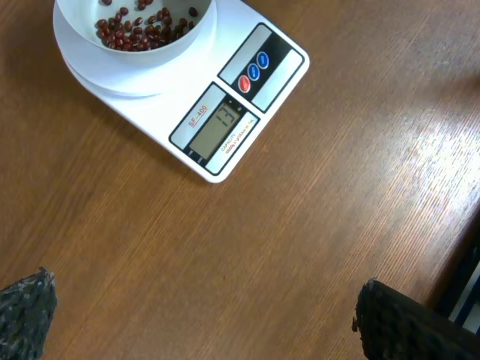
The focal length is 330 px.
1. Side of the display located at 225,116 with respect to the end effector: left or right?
right
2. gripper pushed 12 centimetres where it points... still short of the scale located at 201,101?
Yep
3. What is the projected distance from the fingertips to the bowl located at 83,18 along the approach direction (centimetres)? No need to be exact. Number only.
22
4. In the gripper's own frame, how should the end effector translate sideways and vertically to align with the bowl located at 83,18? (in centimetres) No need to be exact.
10 to the left; 8 up
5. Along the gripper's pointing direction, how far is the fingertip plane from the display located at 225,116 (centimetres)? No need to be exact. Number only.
22
